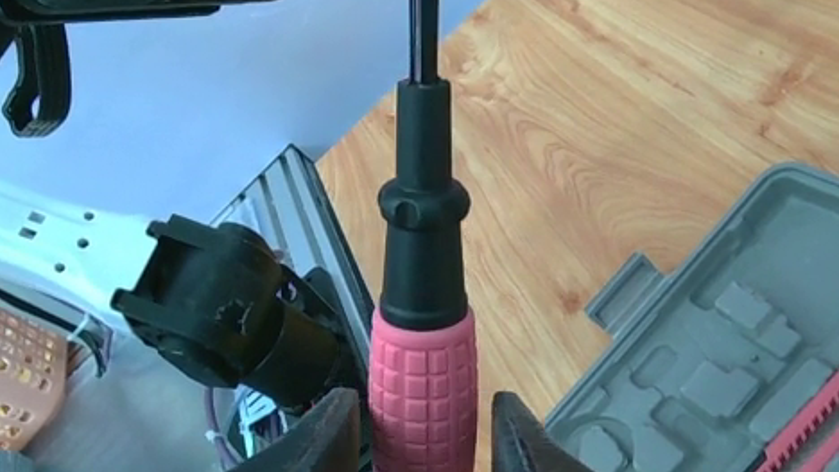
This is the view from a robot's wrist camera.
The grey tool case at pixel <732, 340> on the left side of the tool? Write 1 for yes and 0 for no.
0

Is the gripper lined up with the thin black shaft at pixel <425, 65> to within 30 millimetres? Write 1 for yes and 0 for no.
0

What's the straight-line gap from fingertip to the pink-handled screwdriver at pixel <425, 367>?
About 21 millimetres straight-line.

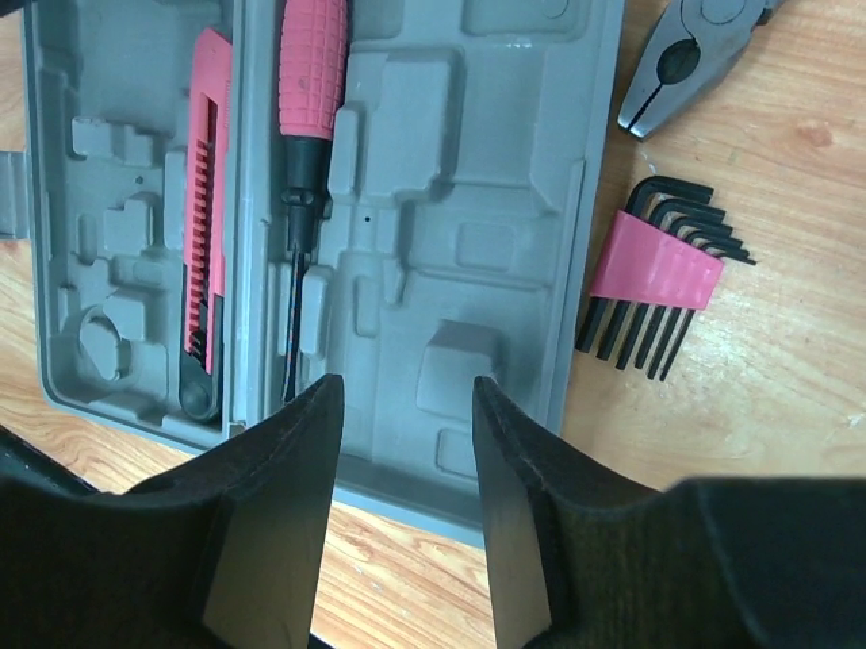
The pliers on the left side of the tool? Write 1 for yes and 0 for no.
0

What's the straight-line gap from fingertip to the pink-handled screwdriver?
About 123 millimetres straight-line.

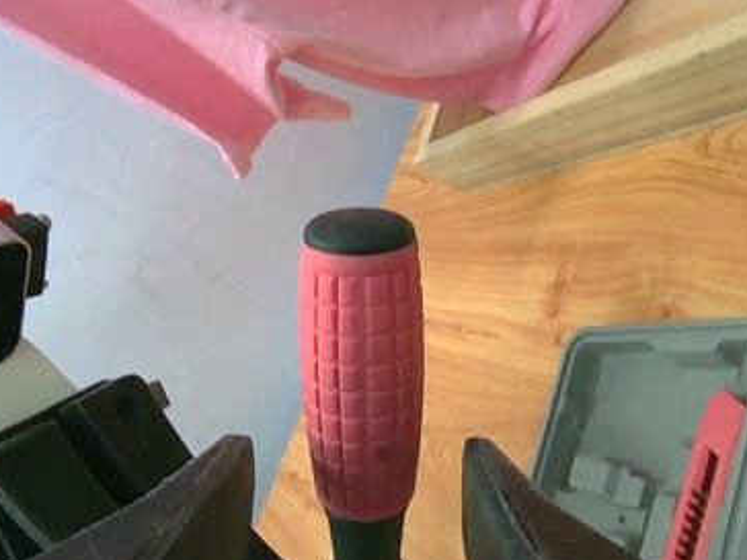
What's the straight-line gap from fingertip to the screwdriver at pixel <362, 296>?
About 35 millimetres straight-line.

